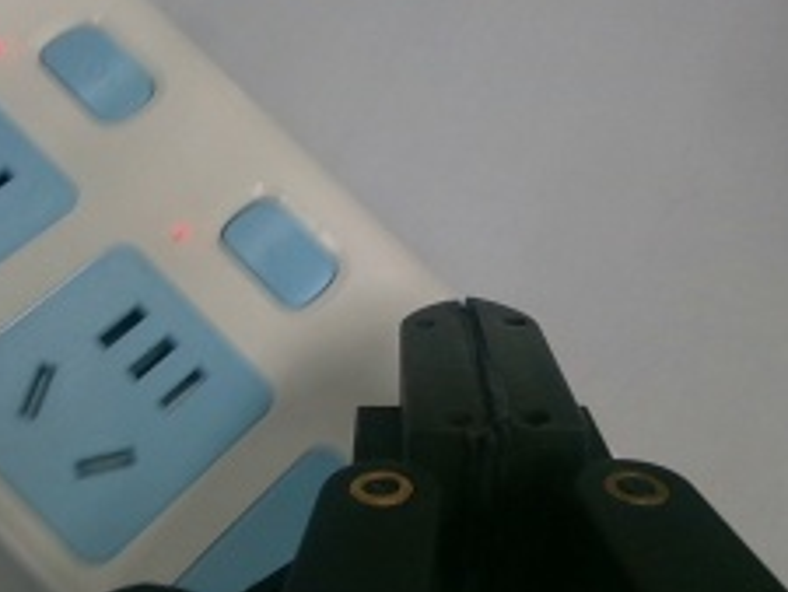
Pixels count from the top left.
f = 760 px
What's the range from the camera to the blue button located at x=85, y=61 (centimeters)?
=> 12.2
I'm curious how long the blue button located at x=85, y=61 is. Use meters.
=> 0.017
